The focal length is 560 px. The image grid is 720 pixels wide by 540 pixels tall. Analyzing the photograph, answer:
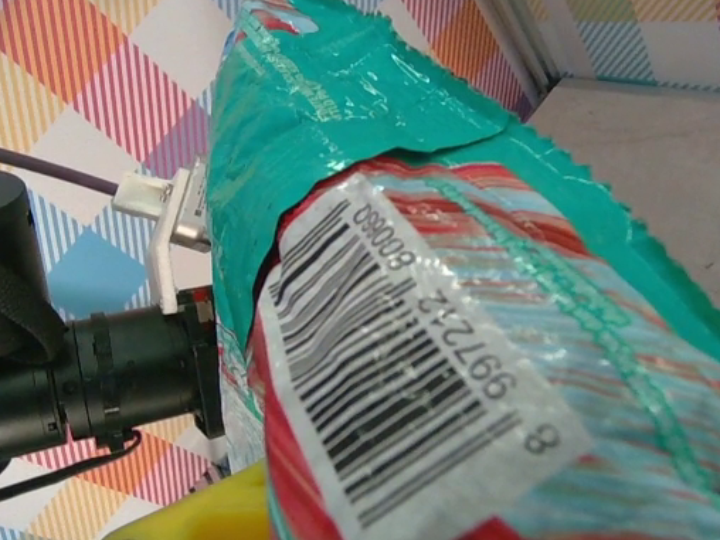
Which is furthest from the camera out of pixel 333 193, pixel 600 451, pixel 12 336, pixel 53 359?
pixel 53 359

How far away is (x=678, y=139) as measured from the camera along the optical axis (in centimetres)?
61.8

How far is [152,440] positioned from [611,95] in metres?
0.73

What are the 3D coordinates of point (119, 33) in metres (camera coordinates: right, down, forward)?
(-0.229, -0.225, 0.520)

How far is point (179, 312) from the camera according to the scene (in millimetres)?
263

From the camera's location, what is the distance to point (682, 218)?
56.2cm

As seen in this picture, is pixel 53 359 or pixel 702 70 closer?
pixel 53 359

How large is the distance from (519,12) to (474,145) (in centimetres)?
77.3

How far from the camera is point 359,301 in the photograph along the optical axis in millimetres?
58

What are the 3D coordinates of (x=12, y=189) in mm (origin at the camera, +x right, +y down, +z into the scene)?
(-137, -32, 213)

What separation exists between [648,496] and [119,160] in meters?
0.60

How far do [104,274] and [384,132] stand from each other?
1.941 ft

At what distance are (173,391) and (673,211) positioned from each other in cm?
52.6

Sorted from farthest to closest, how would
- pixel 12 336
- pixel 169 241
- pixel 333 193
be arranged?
pixel 169 241 → pixel 12 336 → pixel 333 193

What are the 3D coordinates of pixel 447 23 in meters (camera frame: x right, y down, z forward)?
(0.112, -0.318, 0.721)

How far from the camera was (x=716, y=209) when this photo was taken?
1.795 ft

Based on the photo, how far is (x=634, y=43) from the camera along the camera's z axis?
2.197 feet

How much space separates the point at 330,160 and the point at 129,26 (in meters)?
0.55

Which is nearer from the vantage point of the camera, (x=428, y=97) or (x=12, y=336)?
(x=428, y=97)

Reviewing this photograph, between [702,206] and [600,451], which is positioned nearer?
[600,451]

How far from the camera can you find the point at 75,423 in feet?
0.79

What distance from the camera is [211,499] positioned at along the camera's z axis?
0.239 ft

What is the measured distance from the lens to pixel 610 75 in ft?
2.43
